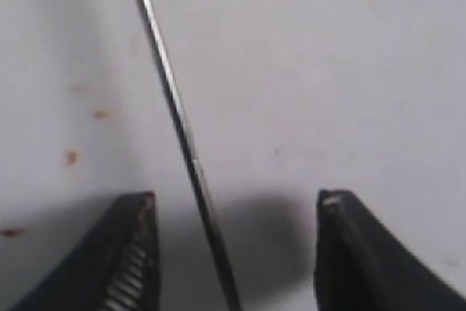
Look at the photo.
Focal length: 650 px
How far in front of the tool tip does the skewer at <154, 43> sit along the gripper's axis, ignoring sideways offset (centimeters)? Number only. 0.9
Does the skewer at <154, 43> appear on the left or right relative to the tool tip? left
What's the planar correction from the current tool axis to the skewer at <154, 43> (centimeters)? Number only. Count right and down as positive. -1.5, -3.5
